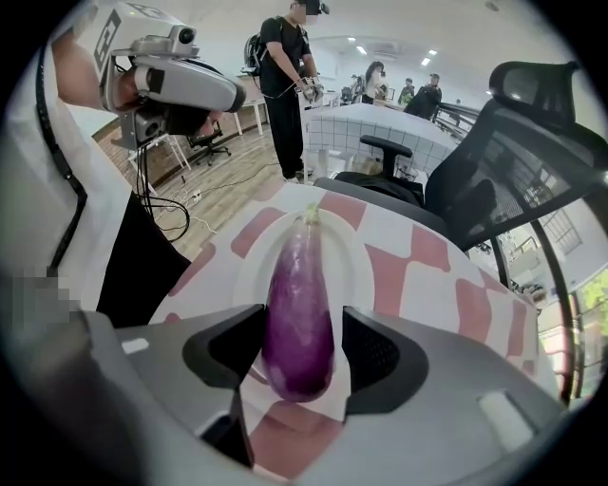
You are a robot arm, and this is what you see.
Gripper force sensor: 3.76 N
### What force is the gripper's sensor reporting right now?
The gripper's force sensor reads 3.76 N.

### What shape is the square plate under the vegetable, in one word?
Round

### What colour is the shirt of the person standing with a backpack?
It's black.

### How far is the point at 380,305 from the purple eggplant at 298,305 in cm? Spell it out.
Ten centimetres

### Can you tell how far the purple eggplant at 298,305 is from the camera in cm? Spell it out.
Eight centimetres

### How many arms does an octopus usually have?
An octopus usually has eight arms.

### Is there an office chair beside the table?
Yes, there is.

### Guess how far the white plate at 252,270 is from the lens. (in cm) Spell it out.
Fourteen centimetres

